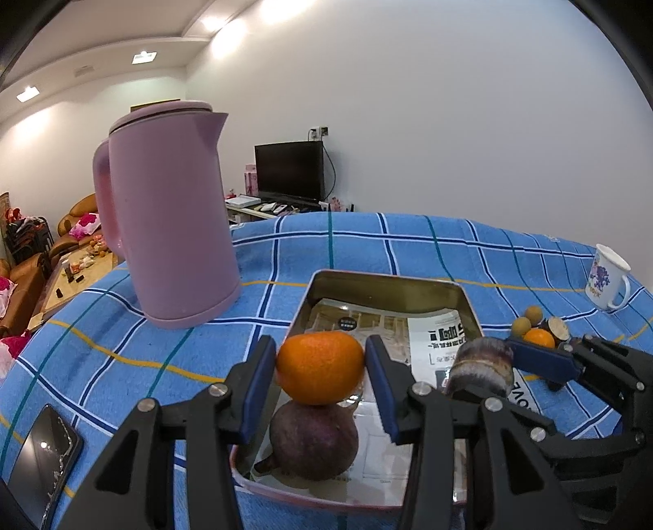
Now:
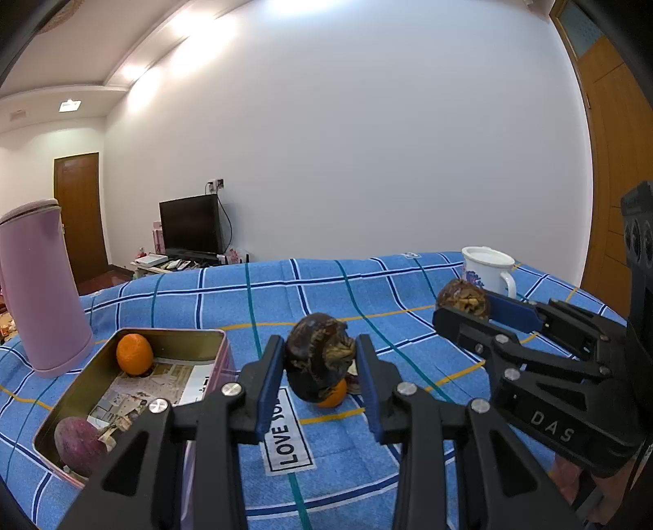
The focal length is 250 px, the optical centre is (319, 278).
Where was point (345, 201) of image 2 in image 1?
[457, 166]
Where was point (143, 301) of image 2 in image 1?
[314, 240]
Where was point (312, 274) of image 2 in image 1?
[487, 238]
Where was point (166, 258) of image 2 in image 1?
[259, 200]
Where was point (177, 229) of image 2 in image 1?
[274, 173]
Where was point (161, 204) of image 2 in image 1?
[257, 147]
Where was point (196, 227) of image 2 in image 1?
[297, 172]
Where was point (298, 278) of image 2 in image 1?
[477, 240]
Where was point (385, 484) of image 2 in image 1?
[580, 430]
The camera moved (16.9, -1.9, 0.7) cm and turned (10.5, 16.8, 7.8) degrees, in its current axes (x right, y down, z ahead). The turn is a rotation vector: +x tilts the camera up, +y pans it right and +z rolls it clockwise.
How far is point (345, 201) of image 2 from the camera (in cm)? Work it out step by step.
Same point in image 1: (457, 166)
Lens distortion: too large to triangulate
Depth ≈ 136.8 cm
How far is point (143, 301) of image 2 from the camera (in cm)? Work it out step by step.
Same point in image 1: (314, 240)
Lens distortion: too large to triangulate
Depth ≈ 31.9 cm
